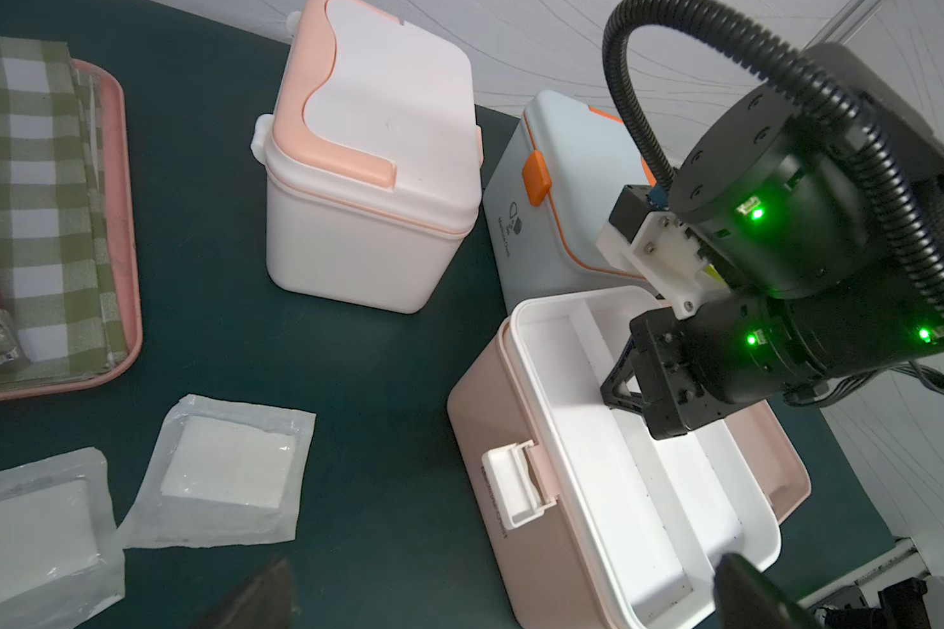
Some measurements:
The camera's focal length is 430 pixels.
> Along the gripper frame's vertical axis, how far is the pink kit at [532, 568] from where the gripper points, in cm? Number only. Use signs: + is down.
18.7
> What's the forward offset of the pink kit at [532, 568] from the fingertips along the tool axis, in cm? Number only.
14.7
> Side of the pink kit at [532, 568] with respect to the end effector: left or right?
right
